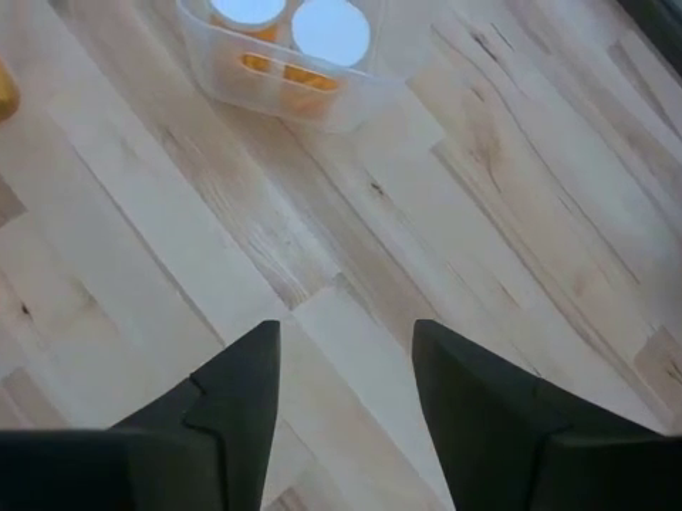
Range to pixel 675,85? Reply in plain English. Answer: The range from the camera to pixel 675,85 is 42.4 cm.
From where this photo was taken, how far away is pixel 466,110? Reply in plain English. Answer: Measured from the camera, pixel 466,110 is 36.1 cm away.
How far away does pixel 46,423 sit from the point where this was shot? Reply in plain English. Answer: Pixel 46,423 appears at a camera distance of 24.3 cm.
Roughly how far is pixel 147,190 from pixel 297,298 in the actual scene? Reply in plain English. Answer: The actual distance between pixel 147,190 and pixel 297,298 is close to 11.8 cm.
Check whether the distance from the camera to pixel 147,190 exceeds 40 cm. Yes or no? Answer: no
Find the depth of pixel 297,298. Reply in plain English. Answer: From the viewpoint of this photo, pixel 297,298 is 29.6 cm away.
